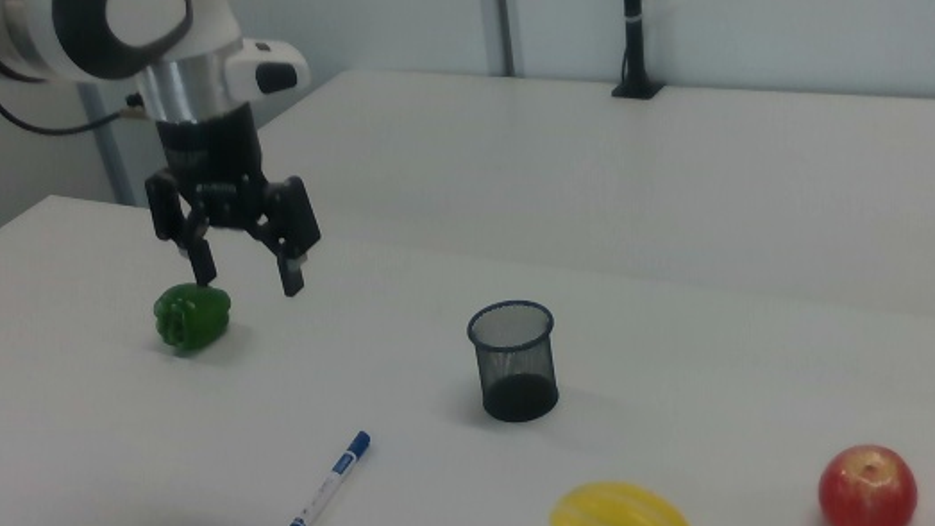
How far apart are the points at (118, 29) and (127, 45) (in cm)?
1.2
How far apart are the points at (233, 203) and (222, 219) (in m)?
0.028
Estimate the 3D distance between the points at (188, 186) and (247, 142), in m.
0.075
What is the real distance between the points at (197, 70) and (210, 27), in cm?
3.3
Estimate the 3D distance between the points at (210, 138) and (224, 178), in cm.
3.4
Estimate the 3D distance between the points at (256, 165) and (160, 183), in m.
0.096
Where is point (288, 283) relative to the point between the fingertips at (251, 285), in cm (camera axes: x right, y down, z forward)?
3.9, -0.1, -3.3
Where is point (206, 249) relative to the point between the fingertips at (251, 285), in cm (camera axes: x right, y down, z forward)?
-4.1, -3.2, 0.8
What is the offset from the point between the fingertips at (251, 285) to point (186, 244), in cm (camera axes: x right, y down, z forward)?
-5.3, -3.5, -1.3
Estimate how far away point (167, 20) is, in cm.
74.8
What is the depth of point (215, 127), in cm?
84.1
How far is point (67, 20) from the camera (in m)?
0.699
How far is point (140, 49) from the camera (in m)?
0.732
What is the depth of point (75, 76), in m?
0.734
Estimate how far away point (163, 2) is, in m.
0.742
